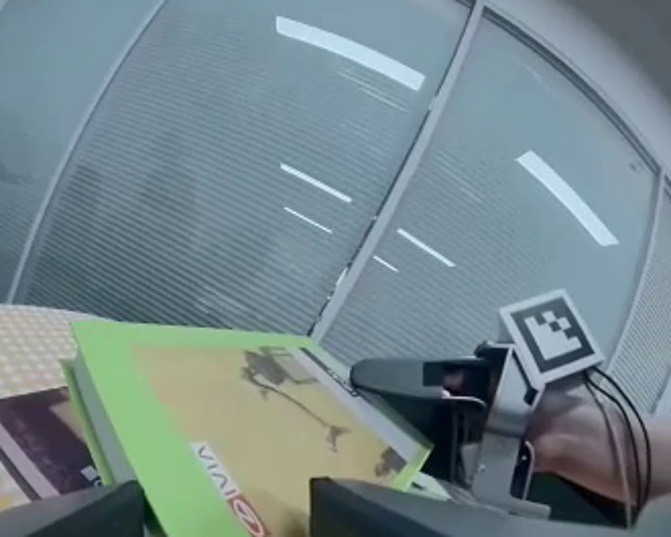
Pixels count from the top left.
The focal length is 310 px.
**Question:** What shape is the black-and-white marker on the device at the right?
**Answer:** Square

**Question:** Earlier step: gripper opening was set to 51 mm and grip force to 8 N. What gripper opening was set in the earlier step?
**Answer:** 51 mm

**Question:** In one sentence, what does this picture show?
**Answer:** It shows gripper devices around a green-bordered book at a table, in front of striped glass panels.

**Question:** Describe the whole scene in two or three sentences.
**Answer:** A book with a bright green border and a tan picture on its cover is in the foreground, near dark gripper fingers. On the right, a hand is by another gripper device with a black-and-white marker and dark cables. Behind them are large glass panels with horizontal stripes and bright light reflections.

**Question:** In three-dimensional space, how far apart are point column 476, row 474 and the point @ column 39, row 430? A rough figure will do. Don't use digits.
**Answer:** thirty-three centimetres

